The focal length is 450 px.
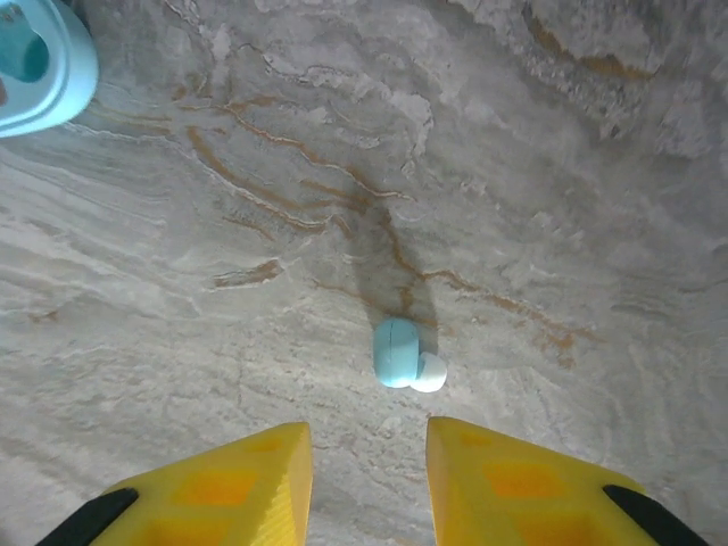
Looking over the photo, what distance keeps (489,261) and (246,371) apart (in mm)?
91

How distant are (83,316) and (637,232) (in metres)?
0.186

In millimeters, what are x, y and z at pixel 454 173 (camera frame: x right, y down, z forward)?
(27, -30, 133)

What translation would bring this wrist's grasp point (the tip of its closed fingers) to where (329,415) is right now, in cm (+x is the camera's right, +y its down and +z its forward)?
(-1.4, 1.5, 6.2)

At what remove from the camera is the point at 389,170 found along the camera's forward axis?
0.135 metres

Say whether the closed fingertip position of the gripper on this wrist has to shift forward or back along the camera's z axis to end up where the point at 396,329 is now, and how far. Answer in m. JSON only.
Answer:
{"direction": "forward", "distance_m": 0.044}

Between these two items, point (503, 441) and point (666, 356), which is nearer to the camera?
point (503, 441)

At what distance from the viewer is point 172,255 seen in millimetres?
150

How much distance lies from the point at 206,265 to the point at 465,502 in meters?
0.115

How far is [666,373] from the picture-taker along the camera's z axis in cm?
13.8

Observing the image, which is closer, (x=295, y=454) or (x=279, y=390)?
(x=295, y=454)

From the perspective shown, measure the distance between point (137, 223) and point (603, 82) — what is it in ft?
0.491

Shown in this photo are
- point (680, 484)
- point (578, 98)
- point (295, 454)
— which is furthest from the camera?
point (680, 484)

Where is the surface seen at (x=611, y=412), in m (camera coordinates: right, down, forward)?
(0.080, 0.045, 0.143)

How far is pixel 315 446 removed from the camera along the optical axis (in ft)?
0.522

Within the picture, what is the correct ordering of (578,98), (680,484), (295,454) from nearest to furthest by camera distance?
(295,454) < (578,98) < (680,484)

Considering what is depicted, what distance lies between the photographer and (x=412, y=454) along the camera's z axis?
155 mm

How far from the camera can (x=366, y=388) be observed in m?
0.152

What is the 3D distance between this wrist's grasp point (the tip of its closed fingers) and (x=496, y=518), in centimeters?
4.0

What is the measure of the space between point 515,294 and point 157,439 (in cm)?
14.1

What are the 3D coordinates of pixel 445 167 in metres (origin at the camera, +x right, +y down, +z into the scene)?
(0.024, -0.032, 0.133)

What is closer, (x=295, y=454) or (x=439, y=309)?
(x=295, y=454)

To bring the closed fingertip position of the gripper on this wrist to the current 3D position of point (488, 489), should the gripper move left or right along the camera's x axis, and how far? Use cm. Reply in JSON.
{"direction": "right", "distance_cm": 1.7}

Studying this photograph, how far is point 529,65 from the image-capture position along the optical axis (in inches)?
4.87

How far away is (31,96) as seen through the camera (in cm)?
12.4

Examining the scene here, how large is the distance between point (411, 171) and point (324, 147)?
2.7cm

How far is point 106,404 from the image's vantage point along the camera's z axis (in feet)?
0.546
